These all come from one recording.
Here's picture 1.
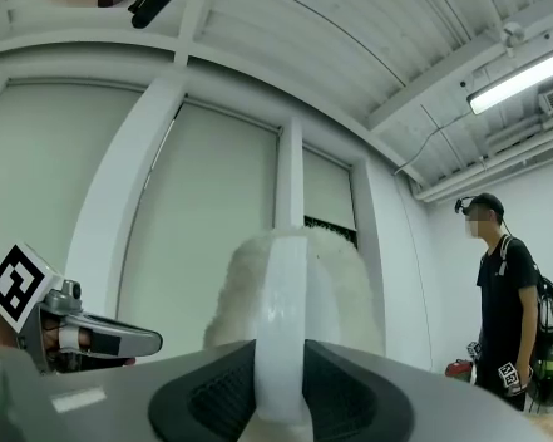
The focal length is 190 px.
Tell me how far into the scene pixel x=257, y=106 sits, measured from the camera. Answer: 143 centimetres
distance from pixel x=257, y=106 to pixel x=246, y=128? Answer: 20 centimetres
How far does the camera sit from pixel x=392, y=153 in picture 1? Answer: 183 centimetres
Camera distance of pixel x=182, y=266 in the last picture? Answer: 92 centimetres
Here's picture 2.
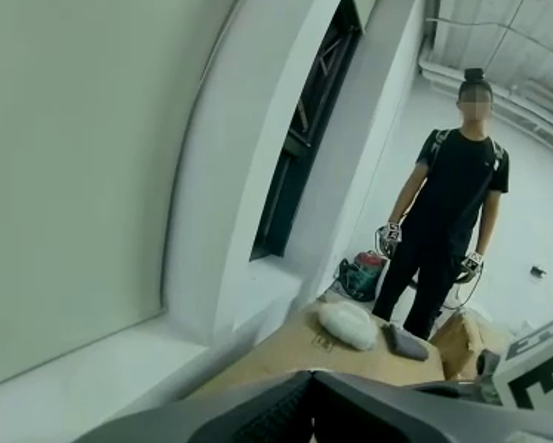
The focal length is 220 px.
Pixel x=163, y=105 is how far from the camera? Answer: 44 centimetres
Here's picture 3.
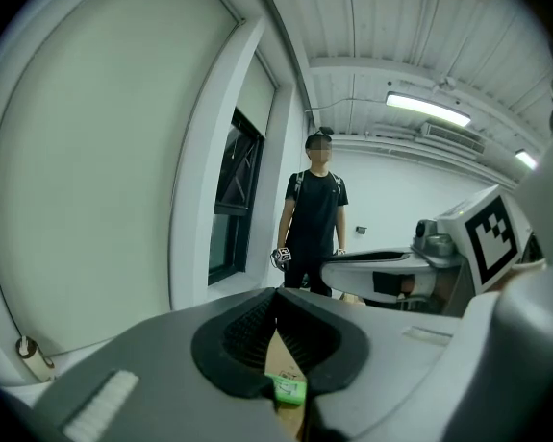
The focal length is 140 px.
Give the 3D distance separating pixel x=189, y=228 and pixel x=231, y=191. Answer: 94 centimetres
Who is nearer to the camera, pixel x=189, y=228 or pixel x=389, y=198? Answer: Pixel x=189, y=228
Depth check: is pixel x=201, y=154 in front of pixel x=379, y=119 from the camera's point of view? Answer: Yes
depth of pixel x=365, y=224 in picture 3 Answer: 238 centimetres
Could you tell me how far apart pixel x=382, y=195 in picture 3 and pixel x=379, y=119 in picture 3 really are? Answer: 133 centimetres
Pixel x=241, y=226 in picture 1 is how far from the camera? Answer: 115 centimetres
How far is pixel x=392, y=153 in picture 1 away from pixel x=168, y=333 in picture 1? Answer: 244 centimetres
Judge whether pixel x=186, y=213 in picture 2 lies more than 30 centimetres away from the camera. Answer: Yes
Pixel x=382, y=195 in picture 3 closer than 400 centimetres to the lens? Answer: Yes
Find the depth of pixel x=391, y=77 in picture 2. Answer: 113 centimetres
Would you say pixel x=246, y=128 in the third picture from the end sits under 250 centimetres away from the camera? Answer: Yes
